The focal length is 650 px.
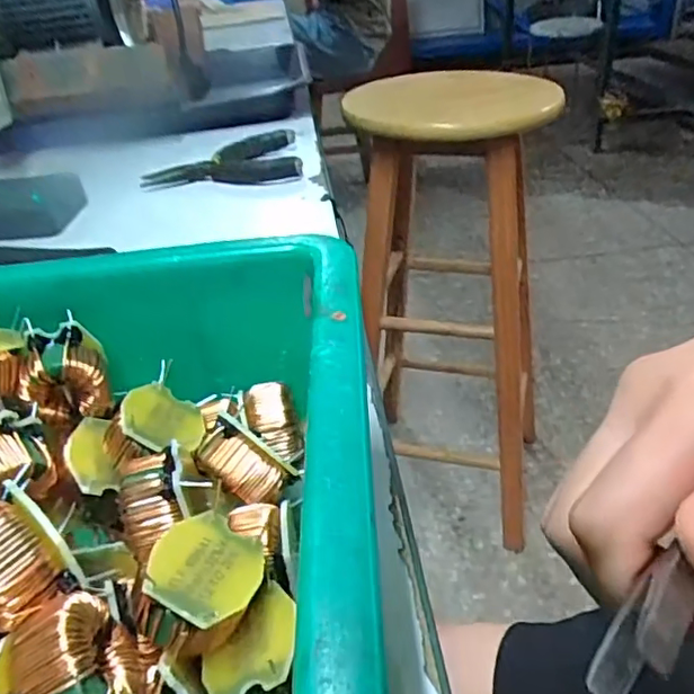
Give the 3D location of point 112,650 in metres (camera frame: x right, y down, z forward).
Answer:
(-0.051, 0.066, 0.141)

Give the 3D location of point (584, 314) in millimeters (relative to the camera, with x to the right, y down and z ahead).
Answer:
(609, -82, 1658)

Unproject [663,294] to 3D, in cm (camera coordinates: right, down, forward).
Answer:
(85.2, -14.1, 174.1)

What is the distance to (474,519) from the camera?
1116mm

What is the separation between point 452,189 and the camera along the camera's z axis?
2146 millimetres

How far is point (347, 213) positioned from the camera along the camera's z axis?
2308 millimetres

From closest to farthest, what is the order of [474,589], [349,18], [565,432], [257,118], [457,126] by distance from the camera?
[257,118] < [457,126] < [474,589] < [565,432] < [349,18]

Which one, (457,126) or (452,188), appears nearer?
(457,126)

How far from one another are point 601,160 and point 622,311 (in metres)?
1.147

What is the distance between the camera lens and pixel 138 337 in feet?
0.752

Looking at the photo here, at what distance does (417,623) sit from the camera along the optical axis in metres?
0.184

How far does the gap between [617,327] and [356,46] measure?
116.2cm

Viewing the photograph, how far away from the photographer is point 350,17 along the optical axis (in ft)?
6.390

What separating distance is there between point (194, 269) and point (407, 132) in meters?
0.599

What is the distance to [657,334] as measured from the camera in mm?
1600

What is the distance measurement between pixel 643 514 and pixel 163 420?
13.4cm

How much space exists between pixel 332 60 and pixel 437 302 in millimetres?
883

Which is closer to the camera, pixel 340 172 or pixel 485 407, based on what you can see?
pixel 485 407

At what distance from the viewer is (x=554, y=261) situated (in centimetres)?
195.3

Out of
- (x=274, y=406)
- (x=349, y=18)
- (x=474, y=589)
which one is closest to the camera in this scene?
(x=274, y=406)

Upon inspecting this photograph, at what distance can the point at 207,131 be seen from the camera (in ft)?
2.086

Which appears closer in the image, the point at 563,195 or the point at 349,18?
the point at 349,18

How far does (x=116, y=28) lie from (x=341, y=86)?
1646 mm
